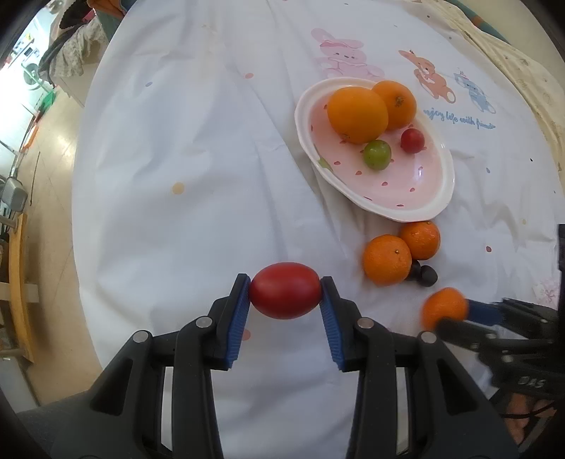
I need to know which is nearer the camera, the point at (333,88) or the point at (446,271).
Answer: The nearer one is the point at (446,271).
I need to know which is nearer the camera, the point at (136,277) or the point at (133,121).
Answer: The nearer one is the point at (136,277).
I need to know which is nearer the camera, the point at (257,146) or the point at (226,44).
Answer: The nearer one is the point at (257,146).
camera to the point at (248,83) distance pls
Answer: Close to 21.3 cm.
Straight-line distance, the point at (133,121) to the point at (446,271)?
Answer: Just about 37.9 cm.
